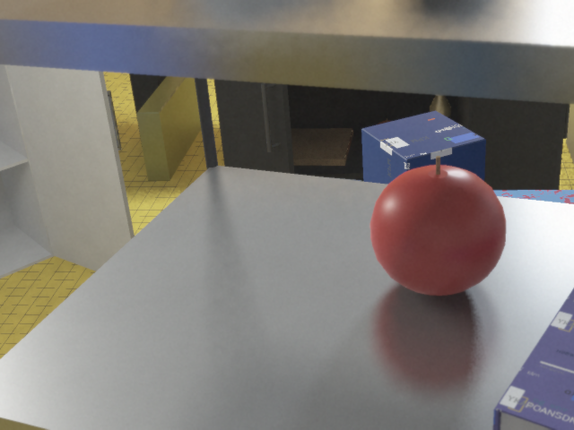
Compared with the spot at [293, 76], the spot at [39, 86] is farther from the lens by 193.5 centimetres.
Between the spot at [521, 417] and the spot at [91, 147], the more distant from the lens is the spot at [91, 147].
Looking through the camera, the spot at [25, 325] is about 221.4 centimetres away.
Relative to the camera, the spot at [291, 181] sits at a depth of 61.7 centimetres.
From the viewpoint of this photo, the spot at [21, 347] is 46.1 centimetres away.
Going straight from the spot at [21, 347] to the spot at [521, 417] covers 27.2 centimetres.
